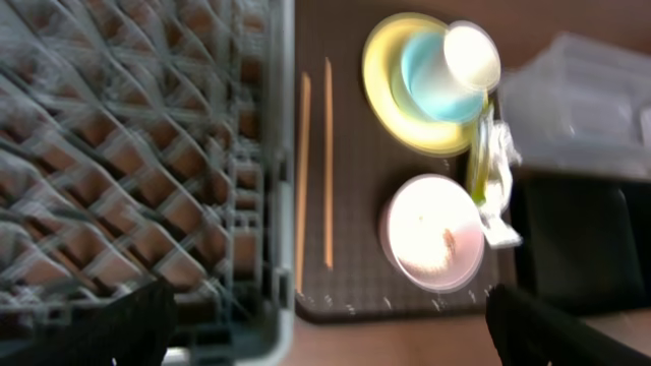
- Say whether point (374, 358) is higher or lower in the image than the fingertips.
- lower
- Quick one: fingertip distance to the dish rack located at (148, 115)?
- 0.298 metres
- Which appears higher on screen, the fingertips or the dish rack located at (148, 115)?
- the dish rack located at (148, 115)
